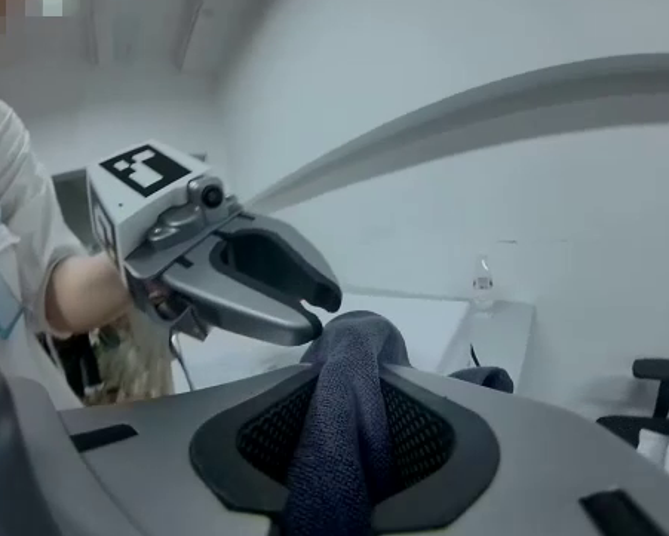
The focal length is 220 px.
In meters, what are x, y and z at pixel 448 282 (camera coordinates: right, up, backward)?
(0.482, -0.067, -0.880)

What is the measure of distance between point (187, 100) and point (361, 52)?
226.7 centimetres

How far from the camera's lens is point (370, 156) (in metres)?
1.013

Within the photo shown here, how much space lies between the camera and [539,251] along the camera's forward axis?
22.94 inches

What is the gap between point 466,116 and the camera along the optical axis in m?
0.633

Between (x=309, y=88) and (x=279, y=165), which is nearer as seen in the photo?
(x=309, y=88)

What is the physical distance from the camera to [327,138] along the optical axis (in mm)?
990

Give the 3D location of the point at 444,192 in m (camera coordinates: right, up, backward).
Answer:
(0.431, 0.297, -0.793)

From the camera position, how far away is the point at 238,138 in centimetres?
182.8

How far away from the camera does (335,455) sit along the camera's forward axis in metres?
0.067

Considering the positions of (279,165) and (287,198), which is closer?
(279,165)

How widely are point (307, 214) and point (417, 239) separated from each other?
0.844 m

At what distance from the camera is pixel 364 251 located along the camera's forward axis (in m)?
1.212

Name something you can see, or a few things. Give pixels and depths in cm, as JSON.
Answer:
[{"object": "cloth", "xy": [338, 435], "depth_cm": 7.2}]

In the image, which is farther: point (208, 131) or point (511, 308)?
point (208, 131)

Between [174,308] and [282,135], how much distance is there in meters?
1.438

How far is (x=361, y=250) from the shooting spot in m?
1.230

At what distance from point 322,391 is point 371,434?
26mm
